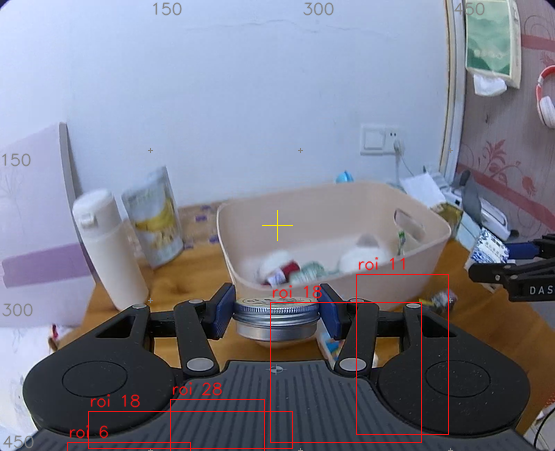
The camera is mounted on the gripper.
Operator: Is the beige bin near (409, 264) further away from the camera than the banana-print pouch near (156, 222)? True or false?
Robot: false
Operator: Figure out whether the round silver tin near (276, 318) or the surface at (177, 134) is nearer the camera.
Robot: the round silver tin near (276, 318)
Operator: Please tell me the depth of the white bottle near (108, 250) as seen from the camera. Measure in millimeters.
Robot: 281 millimeters
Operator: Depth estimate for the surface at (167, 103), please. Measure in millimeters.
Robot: 507 millimeters
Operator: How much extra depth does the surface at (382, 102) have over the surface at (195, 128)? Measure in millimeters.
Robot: 92 millimeters
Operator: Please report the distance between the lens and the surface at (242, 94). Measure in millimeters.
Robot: 549 millimeters
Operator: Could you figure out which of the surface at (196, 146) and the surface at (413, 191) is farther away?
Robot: the surface at (196, 146)
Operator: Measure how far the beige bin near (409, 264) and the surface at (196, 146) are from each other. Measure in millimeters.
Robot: 521 millimeters
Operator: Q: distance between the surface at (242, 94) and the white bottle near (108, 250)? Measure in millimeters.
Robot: 455 millimeters
